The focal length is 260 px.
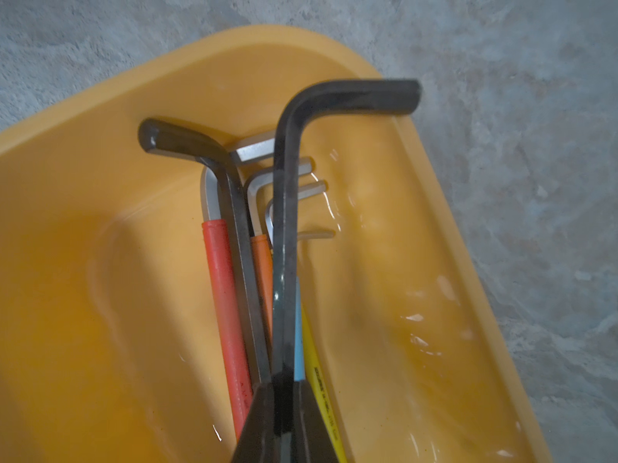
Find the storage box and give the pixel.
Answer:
(41, 120)

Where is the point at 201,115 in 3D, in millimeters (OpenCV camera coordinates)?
(-44, -44, 102)

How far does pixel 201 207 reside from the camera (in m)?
0.136

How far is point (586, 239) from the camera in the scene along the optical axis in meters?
0.179

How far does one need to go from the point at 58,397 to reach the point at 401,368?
0.162 metres

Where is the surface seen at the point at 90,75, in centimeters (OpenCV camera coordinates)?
(-12.4, -8.2, 13.9)

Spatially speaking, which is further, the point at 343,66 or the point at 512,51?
the point at 512,51

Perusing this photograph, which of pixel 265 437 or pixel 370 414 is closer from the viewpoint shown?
pixel 265 437

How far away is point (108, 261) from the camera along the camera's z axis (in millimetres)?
132

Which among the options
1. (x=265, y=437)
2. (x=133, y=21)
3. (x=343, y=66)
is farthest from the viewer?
(x=133, y=21)

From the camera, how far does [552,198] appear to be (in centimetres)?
17.7

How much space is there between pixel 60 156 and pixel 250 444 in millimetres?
106

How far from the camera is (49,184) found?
90 millimetres

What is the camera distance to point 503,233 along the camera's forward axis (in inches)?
6.74

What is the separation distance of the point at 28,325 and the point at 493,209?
24.3cm

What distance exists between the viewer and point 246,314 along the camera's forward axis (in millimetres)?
132

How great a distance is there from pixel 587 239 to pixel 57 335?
11.64 inches

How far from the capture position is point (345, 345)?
0.147 m
